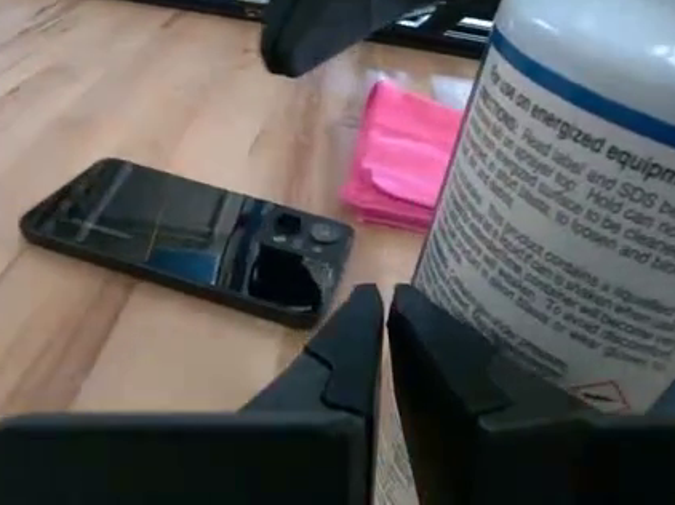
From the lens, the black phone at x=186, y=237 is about 25 cm away.
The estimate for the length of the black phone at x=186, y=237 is 15 cm.
